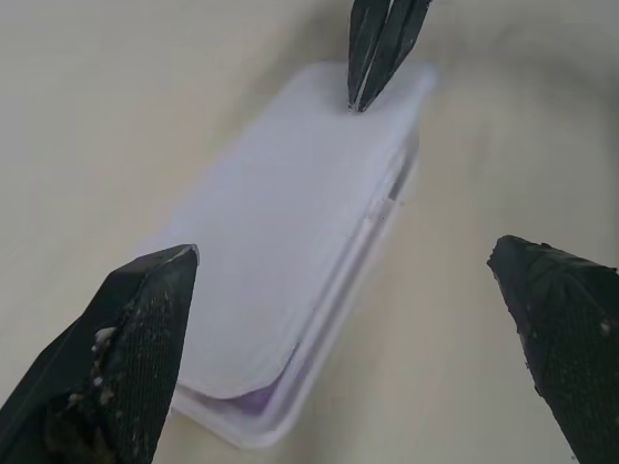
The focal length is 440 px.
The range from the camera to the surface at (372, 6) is 20.4 centimeters.
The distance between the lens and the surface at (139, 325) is 6.9 centimeters.
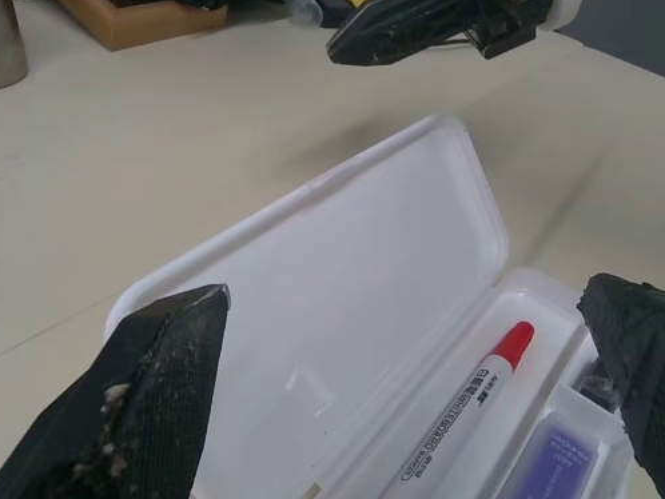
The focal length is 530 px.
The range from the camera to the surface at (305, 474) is 18.7 centimeters.
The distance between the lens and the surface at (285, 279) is 18.9 centimeters.
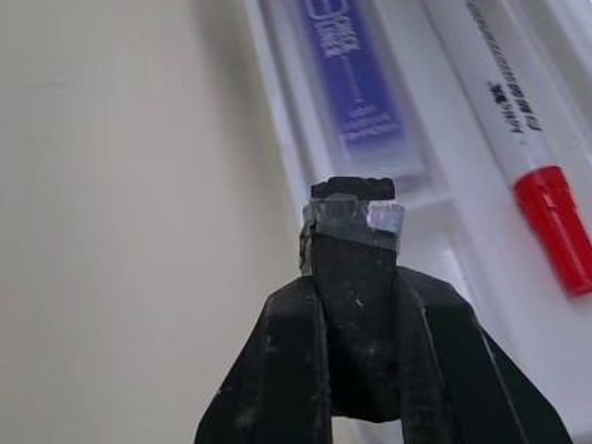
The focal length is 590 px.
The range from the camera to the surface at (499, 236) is 15.8 centimeters.
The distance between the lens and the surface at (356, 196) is 10.3 centimeters.
